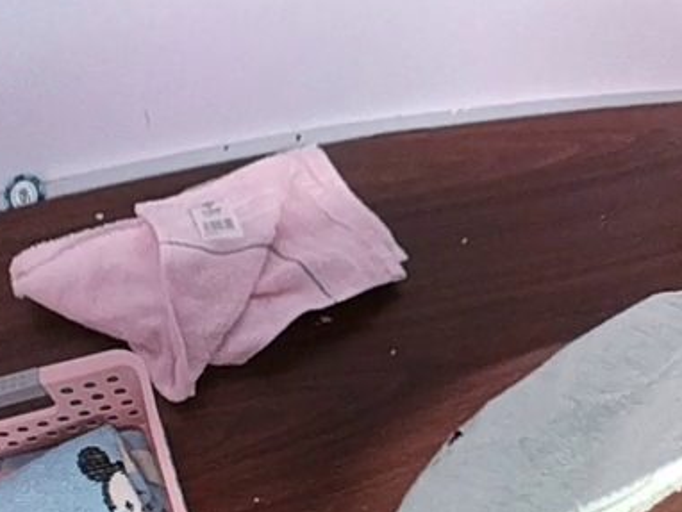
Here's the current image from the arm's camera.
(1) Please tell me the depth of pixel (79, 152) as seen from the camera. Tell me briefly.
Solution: 51.0 cm, roughly.
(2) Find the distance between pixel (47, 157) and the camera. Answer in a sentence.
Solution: It's 50.1 cm away.
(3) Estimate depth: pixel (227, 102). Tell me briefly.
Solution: Estimated at 51.8 cm.
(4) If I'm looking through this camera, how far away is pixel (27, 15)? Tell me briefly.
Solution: Around 39.1 cm.
